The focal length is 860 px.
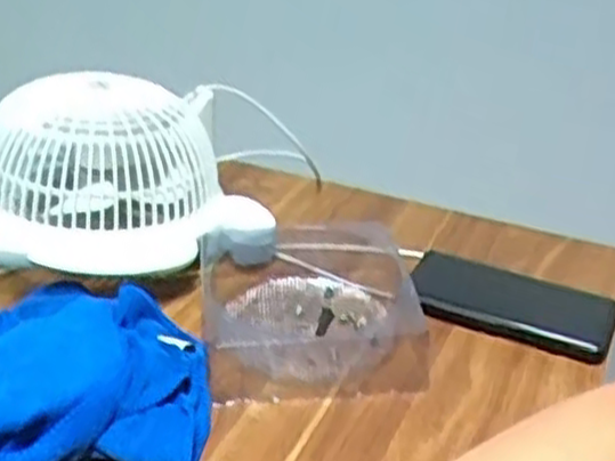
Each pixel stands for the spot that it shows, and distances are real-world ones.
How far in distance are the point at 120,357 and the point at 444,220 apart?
436 mm

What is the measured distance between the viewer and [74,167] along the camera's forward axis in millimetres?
725

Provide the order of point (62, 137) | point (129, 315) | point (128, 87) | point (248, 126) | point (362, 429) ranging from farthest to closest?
point (248, 126) → point (128, 87) → point (62, 137) → point (129, 315) → point (362, 429)

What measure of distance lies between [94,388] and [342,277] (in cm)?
28.1

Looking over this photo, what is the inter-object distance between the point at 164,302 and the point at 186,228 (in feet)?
0.276

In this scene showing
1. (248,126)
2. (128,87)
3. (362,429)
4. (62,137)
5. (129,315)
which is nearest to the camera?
(362,429)

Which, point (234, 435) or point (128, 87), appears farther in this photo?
point (128, 87)

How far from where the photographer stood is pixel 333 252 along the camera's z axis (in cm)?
80.0

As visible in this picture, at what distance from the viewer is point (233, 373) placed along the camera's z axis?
2.144ft

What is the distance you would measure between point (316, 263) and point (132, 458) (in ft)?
0.972

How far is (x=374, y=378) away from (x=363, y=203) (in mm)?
364

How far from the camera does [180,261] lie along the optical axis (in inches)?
29.20

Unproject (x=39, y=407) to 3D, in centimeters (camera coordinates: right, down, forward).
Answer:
(-17.4, 11.5, 55.9)

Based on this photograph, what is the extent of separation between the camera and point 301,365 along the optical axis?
66.4 centimetres

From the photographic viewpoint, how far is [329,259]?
0.803m

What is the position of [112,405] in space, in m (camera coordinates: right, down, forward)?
(-0.130, 0.117, 0.573)

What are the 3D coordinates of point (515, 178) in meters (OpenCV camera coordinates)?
(0.202, -0.051, 0.840)

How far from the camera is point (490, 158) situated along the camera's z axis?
81.8 cm

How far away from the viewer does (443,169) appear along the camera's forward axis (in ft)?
2.832

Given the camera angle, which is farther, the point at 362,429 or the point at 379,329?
the point at 379,329

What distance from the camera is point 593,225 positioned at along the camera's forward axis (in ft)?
2.894

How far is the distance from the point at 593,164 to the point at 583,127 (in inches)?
3.13

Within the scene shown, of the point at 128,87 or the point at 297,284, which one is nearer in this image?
the point at 297,284
